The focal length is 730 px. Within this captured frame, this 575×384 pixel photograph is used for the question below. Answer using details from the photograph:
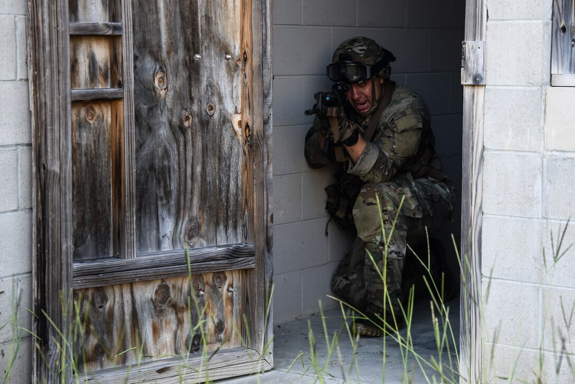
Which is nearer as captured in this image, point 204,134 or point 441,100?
point 204,134

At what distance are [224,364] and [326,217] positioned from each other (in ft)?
5.10

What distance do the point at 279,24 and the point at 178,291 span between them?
1703 millimetres

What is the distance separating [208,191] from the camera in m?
3.12

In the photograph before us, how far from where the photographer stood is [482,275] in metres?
2.87

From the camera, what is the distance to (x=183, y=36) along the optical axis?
2990 millimetres

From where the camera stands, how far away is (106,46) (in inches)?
109

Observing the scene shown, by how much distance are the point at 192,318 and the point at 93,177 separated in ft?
2.50

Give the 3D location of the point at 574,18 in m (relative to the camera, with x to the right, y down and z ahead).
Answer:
(1.03, -0.62, 2.62)

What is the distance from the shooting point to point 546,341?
2740mm

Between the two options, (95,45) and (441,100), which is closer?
(95,45)

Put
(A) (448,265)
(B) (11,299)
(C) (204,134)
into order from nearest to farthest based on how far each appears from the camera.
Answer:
1. (B) (11,299)
2. (C) (204,134)
3. (A) (448,265)

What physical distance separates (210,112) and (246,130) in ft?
0.58

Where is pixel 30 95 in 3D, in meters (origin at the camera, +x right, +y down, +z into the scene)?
(-0.90, -0.34, 2.56)

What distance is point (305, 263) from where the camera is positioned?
172 inches

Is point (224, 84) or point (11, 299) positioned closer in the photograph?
point (11, 299)

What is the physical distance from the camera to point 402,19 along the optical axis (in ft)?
16.0

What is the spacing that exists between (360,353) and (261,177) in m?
1.14

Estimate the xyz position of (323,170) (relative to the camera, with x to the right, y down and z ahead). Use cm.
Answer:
(22, -13, 445)

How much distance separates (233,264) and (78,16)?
119 centimetres

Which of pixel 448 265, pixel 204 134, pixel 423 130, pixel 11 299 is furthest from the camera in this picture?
pixel 448 265

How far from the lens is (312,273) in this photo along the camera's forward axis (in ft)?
14.5

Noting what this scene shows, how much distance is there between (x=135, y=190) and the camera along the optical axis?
2877 mm
